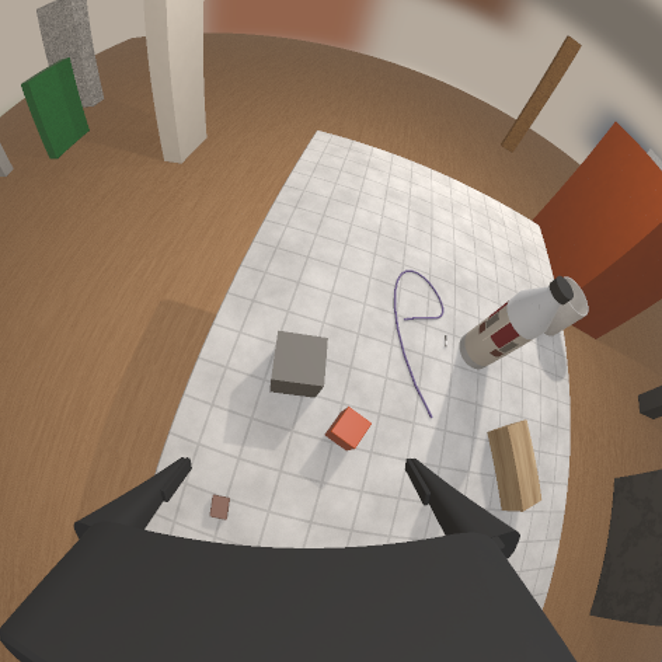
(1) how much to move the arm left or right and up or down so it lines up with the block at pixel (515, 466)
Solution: Right 27.0 centimetres / down 12.4 centimetres.
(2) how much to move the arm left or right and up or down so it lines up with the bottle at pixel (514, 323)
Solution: Right 24.6 centimetres / up 6.0 centimetres.
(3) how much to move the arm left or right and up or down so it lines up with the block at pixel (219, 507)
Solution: Left 9.2 centimetres / down 13.2 centimetres.
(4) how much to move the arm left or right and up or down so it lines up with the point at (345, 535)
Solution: Right 4.4 centimetres / down 17.9 centimetres.
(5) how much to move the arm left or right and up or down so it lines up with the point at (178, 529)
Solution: Left 14.2 centimetres / down 16.4 centimetres.
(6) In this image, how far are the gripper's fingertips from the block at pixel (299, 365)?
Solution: 18.2 centimetres.
